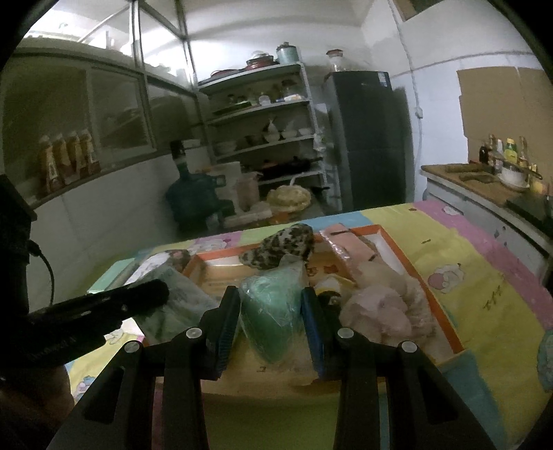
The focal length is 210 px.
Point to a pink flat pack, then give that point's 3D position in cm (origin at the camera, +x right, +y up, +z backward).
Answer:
(349, 249), at (9.5, -1.7, -25.1)

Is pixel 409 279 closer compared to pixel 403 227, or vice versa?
pixel 409 279

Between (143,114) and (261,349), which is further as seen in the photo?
(143,114)

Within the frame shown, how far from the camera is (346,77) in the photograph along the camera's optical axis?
1294 mm

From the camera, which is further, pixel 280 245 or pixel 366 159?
pixel 366 159

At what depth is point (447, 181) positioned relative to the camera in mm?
685

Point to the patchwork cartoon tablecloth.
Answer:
(484, 294)

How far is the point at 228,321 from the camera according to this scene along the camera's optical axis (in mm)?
89

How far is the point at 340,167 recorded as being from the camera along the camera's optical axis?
1.913 metres

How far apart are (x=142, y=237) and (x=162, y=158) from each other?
0.495 m

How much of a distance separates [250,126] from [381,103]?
4.166ft

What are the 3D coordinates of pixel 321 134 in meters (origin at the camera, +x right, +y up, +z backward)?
(0.430, 0.893, -1.687)

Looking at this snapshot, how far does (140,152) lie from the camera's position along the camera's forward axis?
0.945 m

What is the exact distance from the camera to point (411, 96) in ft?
4.193

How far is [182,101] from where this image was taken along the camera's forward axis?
5.011 ft

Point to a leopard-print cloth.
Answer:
(280, 249)

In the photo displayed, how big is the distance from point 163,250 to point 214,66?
2260mm

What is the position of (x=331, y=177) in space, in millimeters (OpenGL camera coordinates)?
(593, 599, -2045)

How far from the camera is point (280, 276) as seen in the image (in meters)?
0.121

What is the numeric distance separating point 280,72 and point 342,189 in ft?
4.361

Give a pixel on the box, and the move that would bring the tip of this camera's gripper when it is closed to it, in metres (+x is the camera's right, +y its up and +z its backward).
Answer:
(439, 312), offset (0.147, -0.031, -0.008)
